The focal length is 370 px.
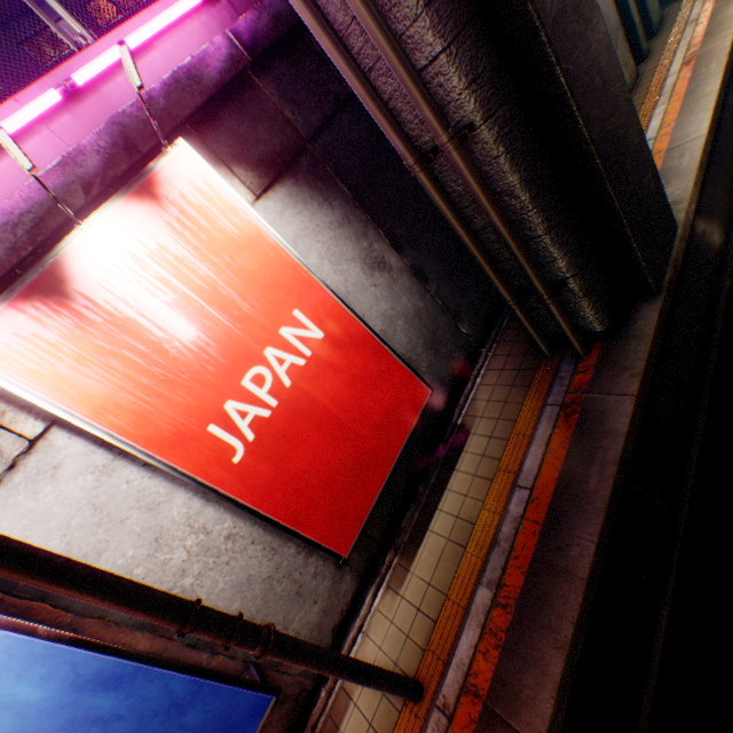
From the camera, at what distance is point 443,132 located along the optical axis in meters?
3.97

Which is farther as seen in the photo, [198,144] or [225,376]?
[198,144]

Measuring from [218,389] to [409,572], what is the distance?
397 cm

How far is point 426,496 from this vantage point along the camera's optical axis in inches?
243

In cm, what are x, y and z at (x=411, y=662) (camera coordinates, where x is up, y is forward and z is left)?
(-379, 469, -58)

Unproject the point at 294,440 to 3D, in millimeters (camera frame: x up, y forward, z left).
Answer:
(-870, 4316, 843)

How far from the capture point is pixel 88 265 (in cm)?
321

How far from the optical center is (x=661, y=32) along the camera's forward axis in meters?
10.8

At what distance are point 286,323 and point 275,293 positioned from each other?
0.36 metres

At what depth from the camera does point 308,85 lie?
518cm

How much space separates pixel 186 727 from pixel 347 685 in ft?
7.46

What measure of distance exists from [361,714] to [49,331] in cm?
567

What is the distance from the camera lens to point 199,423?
3.72m

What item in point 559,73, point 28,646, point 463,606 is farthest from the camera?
point 463,606

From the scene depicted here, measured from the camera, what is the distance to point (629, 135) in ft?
16.4

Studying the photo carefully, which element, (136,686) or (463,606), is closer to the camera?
(136,686)

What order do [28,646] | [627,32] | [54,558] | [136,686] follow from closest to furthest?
[54,558] → [28,646] → [136,686] → [627,32]

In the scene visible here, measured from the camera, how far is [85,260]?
10.5 ft

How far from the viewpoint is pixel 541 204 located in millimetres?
4559

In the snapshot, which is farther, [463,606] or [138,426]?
[463,606]

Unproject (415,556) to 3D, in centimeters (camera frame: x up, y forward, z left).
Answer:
(-290, 561, -74)

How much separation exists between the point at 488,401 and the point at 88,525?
5816mm

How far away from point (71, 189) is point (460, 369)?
6.08m
